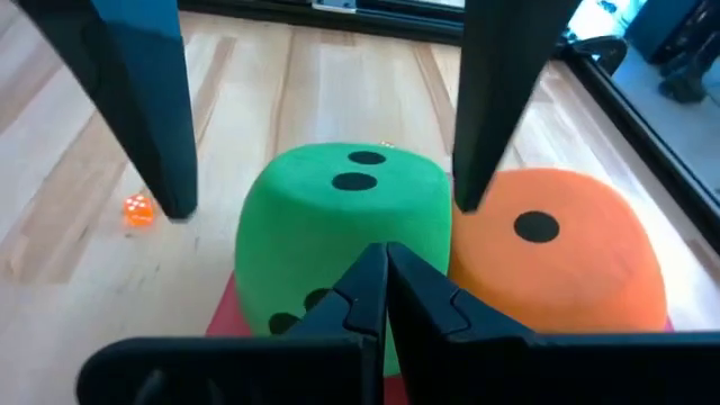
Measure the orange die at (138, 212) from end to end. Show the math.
Actual size ≈ 1.9 cm
Endpoints: (138, 195), (138, 225)
Apparent size = 225 - 195 = 30 px
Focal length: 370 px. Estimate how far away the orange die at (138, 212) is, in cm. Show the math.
Distance = focal length * actual size / apparent size = 370 * 1.9 / 30 = 23.4 cm
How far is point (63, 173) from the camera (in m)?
0.239
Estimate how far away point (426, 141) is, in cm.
32.2
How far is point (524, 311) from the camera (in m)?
0.136
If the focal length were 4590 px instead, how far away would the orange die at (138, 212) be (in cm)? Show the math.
Distance = focal length * actual size / apparent size = 4590 * 1.9 / 30 = 290.7 cm
